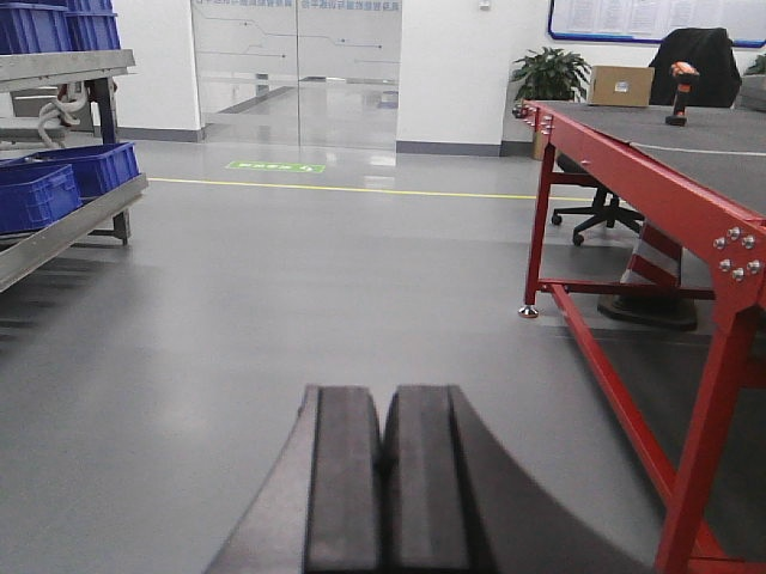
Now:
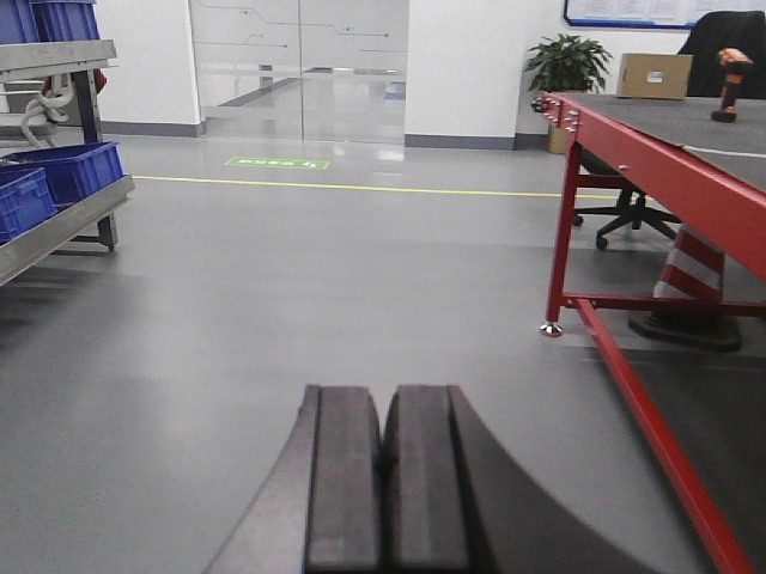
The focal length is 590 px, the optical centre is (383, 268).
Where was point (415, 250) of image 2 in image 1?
[407, 245]
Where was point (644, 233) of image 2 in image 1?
[617, 231]
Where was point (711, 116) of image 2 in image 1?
[665, 121]
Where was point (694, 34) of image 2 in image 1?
[663, 48]
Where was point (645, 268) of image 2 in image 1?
[617, 262]
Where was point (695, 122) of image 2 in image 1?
[651, 125]
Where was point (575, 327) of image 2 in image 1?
[549, 309]
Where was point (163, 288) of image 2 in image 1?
[175, 276]
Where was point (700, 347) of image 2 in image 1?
[661, 327]
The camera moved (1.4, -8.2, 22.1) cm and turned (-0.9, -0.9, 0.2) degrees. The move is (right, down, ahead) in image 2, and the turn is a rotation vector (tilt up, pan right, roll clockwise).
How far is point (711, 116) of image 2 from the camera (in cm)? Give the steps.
In image 1: (665, 121)
Lens distortion: small
Without the rotation = (665, 121) rotated by (0.9, 0.9, -0.2) degrees = (677, 109)
Shift in x = 677 - 711 = -34 px
Pixels from centre = 677 - 383 = 294 px
Depth = (focal length * move right - pixels from centre * move ahead) / shift = (590 * 1.4 - 294 * 22.1) / (-34) = (826 - 6497.4) / (-34) = -5671.4 / (-34) = 166.8 cm
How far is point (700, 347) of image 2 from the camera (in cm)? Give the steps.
In image 1: (661, 327)
Lens distortion: small
Without the rotation = (661, 327) rotated by (0.9, 0.9, -0.2) degrees = (672, 317)
Shift in y = 317 - 347 = -30 px
Pixels from centre = 317 - 268 = 49 px
Depth = (focal length * move down - pixels from centre * move ahead) / shift = (590 * (-8.2) - 49 * 22.1) / (-30) = (-4838 - 1082.9) / (-30) = -5920.9 / (-30) = 197.4 cm
